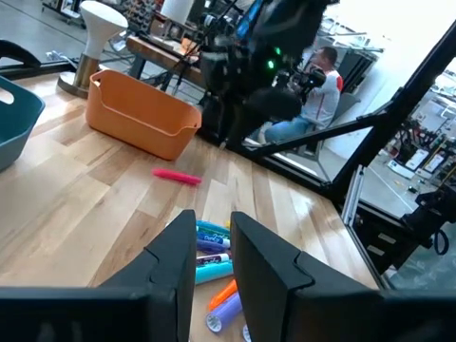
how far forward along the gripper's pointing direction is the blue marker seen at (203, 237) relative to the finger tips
248 millimeters in the pointing direction.

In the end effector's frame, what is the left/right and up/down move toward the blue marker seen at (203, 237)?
It's 7 millimeters right and 156 millimeters down in the gripper's frame.

